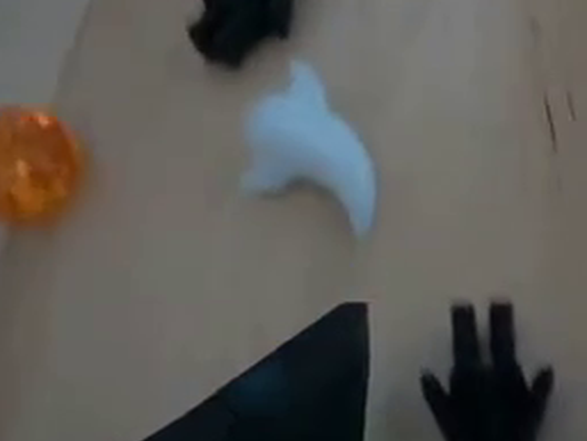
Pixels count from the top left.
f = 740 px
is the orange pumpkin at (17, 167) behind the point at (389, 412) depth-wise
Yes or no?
Yes.
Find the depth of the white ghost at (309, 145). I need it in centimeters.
It's 14.6 centimeters away.
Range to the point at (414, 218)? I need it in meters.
That's 0.141 meters.
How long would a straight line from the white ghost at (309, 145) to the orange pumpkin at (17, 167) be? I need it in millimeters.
I'd say 59 millimeters.
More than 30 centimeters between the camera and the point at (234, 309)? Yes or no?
No.
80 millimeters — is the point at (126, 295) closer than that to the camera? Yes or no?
No.
